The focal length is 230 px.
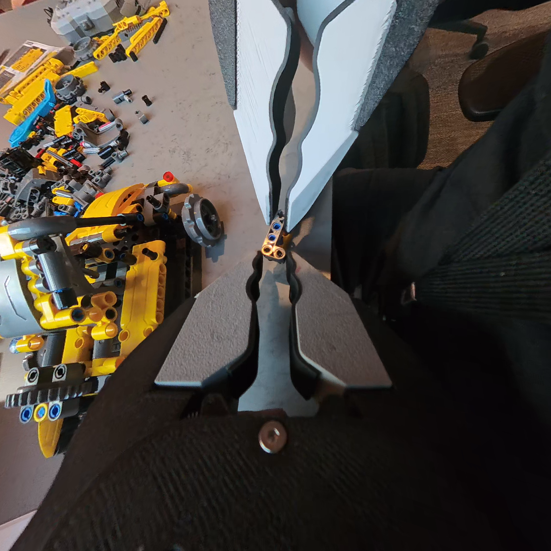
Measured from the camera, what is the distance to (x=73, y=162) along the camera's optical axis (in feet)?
0.857

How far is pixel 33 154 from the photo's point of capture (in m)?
0.295

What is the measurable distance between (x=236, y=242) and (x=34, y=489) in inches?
8.68

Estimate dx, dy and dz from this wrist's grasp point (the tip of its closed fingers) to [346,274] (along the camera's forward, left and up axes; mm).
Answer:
(110, -81, -14)

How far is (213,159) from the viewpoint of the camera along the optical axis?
220mm

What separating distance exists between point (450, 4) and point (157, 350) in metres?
0.314

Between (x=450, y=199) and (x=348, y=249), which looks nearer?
(x=450, y=199)

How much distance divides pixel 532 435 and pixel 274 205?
159 mm

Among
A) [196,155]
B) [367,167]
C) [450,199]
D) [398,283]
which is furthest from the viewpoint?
[367,167]

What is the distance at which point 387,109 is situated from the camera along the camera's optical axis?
0.501 meters

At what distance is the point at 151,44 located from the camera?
0.315 meters

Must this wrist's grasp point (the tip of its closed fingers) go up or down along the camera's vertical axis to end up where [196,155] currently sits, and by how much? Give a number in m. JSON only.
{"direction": "up", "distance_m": 0.103}

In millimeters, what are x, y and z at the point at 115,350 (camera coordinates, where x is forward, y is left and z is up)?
(142, 98, -46)

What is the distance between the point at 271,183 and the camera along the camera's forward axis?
13.0 centimetres

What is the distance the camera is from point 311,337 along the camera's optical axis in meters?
0.078

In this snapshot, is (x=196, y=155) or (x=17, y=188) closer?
(x=196, y=155)

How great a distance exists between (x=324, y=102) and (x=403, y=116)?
56.7cm

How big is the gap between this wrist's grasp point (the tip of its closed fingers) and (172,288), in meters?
0.074

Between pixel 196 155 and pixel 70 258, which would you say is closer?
pixel 70 258

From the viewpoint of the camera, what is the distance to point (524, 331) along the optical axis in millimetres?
89

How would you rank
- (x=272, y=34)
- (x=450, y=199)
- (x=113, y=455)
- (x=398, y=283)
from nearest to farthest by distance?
(x=113, y=455) < (x=272, y=34) < (x=450, y=199) < (x=398, y=283)

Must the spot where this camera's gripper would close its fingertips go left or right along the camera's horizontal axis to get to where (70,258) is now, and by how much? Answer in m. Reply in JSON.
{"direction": "left", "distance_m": 0.104}

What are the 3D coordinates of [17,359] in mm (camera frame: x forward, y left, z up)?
(197, 220, -71)

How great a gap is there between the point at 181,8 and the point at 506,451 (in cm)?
56.1

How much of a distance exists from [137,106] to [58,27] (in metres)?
0.216

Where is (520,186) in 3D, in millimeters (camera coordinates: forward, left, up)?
(94, -100, 36)

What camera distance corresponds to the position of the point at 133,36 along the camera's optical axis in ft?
1.028
